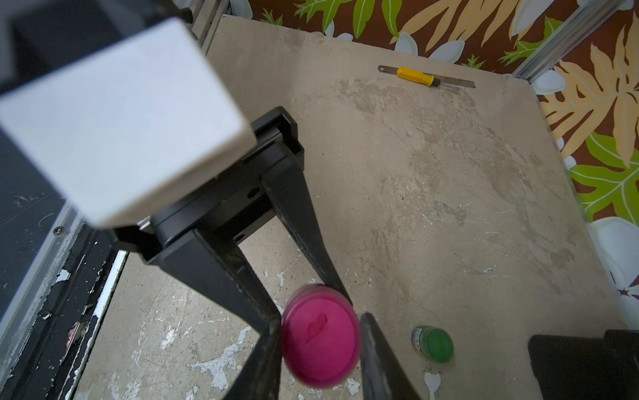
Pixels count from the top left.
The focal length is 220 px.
Query: If the small green paint jar at (435, 342) started tipping sideways toward the lid at (319, 336), which side of the small green paint jar at (435, 342), right or left as the camera sees it, would need a brace?
Result: left
Query: If someone said the small green paint jar at (435, 342) is to the right of the lid at (319, 336) in this photo, would they be wrong?
Result: no
